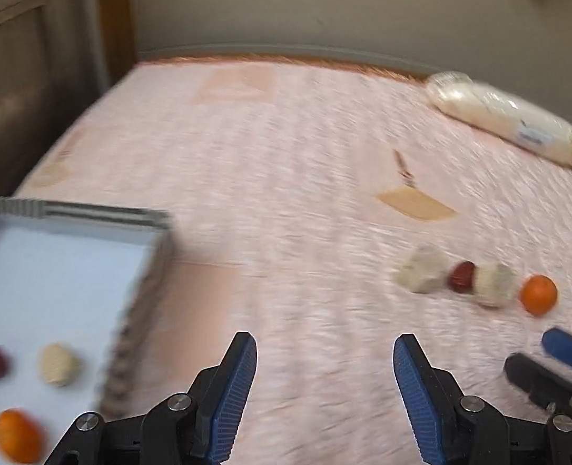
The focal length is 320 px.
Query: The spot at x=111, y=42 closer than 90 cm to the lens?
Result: yes
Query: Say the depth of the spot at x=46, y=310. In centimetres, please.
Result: about 18.3 cm
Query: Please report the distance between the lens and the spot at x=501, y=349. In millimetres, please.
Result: about 176 mm
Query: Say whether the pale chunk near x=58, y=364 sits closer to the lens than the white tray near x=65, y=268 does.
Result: yes
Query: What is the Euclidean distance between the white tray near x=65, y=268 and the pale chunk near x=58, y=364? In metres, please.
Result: about 0.087 m
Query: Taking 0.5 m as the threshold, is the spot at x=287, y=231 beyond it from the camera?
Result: no
